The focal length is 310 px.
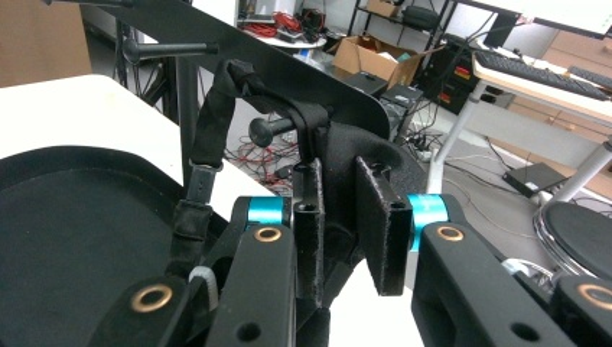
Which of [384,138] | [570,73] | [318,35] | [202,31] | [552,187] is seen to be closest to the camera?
[384,138]

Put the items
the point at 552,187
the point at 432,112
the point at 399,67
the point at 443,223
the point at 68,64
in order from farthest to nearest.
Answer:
the point at 432,112 > the point at 399,67 > the point at 552,187 > the point at 68,64 > the point at 443,223

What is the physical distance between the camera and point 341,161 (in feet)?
0.33

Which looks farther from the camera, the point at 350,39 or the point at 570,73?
the point at 350,39

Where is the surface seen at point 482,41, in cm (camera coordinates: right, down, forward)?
(76.8, -57.1, 135.0)

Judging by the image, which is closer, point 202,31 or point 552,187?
point 202,31

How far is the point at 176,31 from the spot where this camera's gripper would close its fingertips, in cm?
11.2

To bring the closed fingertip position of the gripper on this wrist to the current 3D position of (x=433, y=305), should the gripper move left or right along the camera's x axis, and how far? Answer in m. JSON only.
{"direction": "right", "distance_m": 0.018}

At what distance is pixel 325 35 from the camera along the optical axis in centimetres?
294.8

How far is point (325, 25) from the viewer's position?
3.08 meters

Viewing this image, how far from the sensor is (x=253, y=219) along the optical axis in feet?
0.26

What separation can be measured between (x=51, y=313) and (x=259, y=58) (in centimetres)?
22.0

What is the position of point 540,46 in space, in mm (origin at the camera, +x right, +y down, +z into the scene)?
(1383, -741, 1832)

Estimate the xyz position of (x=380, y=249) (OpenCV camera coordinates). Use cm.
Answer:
(1.9, 1.9, 7.9)

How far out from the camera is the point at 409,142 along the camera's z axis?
184.2cm

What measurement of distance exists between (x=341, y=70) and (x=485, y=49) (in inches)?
53.44

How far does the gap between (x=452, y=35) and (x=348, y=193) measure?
274.1 cm

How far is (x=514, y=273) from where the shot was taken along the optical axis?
62mm

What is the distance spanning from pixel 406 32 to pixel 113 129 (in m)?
2.88

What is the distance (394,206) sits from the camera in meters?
0.08

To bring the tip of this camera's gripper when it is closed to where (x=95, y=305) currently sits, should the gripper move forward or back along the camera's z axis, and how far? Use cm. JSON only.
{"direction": "forward", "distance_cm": 10.6}

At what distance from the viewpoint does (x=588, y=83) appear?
1.15 metres

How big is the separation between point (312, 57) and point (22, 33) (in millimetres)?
1988

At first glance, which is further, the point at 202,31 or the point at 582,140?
the point at 582,140

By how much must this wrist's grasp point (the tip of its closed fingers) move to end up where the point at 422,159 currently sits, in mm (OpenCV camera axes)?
(641, -80, 1635)

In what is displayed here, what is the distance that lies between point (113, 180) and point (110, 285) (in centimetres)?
11.7

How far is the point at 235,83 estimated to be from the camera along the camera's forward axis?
13.3cm
